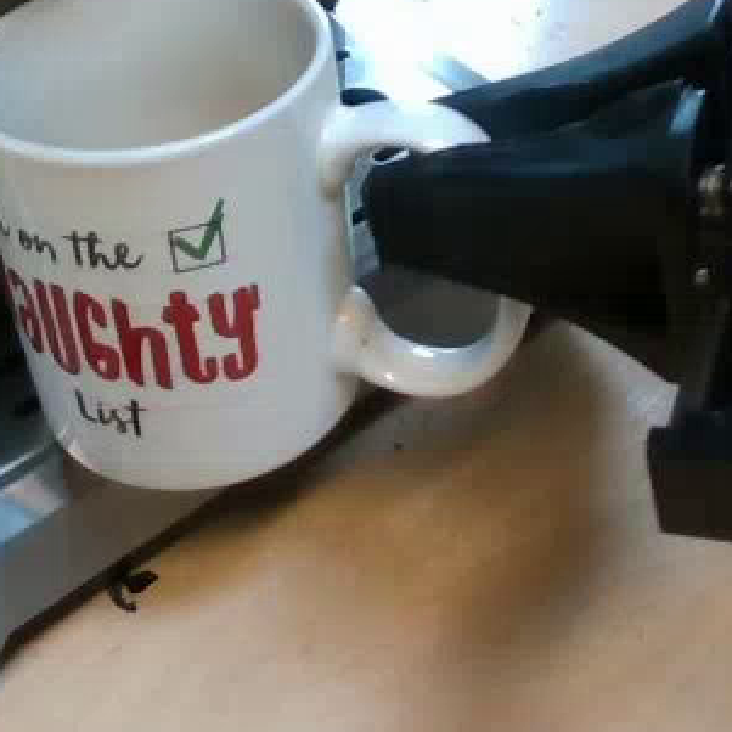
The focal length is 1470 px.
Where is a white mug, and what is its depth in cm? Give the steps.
Pixel: (147, 217)
Endpoints: (6, 277), (482, 136)
Apparent size = sqrt((482 - 6)**2 + (277 - 136)**2) = 496 px
True size ~ 10.2 cm
Depth = focal length * true size / apparent size = 1470 * 10.2 / 496 = 30.2 cm
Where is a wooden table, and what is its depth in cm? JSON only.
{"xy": [560, 606], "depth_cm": 40.0}
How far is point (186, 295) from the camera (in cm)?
29.5
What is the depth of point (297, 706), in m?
0.371
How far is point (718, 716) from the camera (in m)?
0.379
